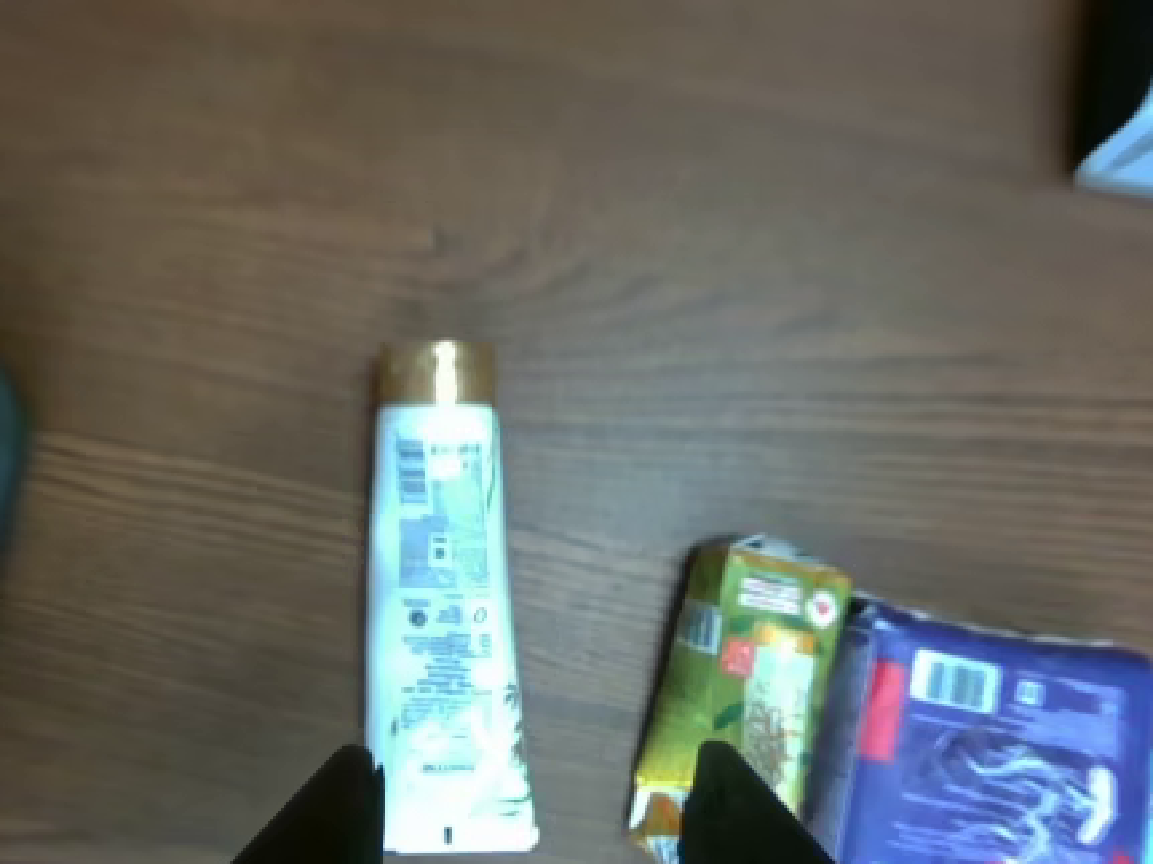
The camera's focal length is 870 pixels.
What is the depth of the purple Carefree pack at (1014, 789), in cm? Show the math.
True span ≈ 11.8 cm
Endpoints: (855, 767), (1147, 808)
Span in pixels = sqrt((1147 - 855)^2 + (808 - 767)^2) = 295 px
Depth = focal length * true span / span in pixels = 870 * 11.8 / 295 = 34.8 cm
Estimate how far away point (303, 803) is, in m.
0.078
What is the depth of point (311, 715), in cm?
37.2
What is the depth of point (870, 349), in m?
0.398
